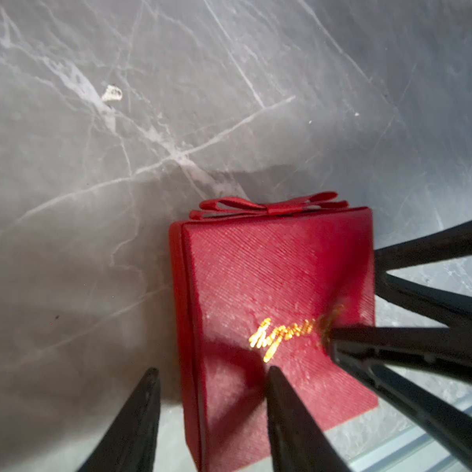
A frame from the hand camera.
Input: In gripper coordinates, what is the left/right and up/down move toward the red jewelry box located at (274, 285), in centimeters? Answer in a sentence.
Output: Go 2.2 centimetres to the right and 2.8 centimetres up.
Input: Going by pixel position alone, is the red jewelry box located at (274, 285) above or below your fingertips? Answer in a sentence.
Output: The red jewelry box located at (274, 285) appears above the fingertips in the frame.
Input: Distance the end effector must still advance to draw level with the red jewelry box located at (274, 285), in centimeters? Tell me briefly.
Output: 1.5 centimetres more.
